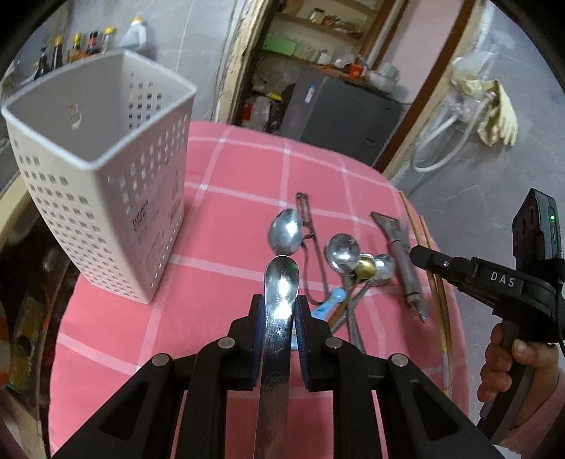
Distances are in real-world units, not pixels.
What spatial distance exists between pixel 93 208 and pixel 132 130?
11.8cm

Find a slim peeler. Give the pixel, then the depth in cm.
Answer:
(307,226), 25.6 cm

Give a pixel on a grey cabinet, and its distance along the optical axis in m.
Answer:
(346, 109), 0.894 m

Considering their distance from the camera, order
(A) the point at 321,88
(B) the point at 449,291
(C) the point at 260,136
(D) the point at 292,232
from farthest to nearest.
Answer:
(A) the point at 321,88
(C) the point at 260,136
(B) the point at 449,291
(D) the point at 292,232

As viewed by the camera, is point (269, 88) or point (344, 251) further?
point (269, 88)

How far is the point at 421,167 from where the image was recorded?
71.7 cm

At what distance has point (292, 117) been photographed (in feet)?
3.782

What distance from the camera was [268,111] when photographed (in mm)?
1353

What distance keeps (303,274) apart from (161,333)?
0.143m

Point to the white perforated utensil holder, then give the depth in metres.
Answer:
(102, 184), 0.062 metres

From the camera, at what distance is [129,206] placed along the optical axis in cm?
9.0

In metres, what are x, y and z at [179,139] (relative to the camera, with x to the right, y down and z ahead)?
(-0.071, -0.076, 0.130)

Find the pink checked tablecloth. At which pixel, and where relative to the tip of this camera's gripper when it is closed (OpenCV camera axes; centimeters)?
(230,177), offset (-6.3, -12.4, 13.6)

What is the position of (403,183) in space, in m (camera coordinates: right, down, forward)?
(0.542, -0.270, 0.806)

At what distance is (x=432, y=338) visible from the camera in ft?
0.645

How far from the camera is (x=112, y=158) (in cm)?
6.1

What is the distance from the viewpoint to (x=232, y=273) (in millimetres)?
193

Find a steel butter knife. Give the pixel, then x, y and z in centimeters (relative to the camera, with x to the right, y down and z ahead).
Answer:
(281,282), at (0.1, 2.1, 12.3)

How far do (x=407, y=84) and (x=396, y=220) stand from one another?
1.207 m

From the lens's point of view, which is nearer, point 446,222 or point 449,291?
point 449,291

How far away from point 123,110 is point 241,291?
0.189 m

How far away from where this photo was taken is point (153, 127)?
85 mm
